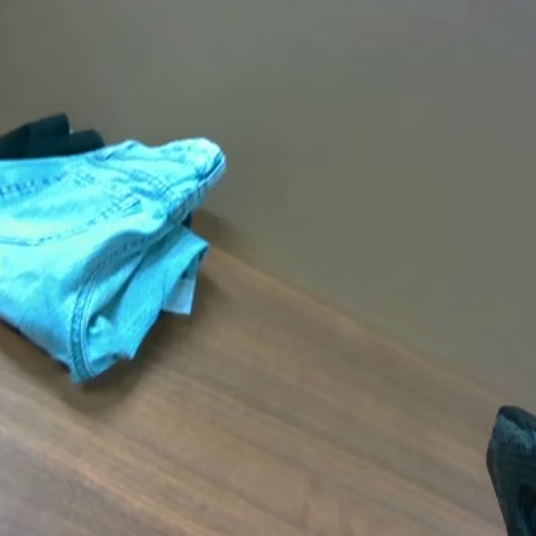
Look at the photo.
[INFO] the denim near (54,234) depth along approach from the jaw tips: 32 centimetres.
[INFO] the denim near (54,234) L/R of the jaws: Left.
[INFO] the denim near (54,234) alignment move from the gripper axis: 16 centimetres to the left, then 10 centimetres down.
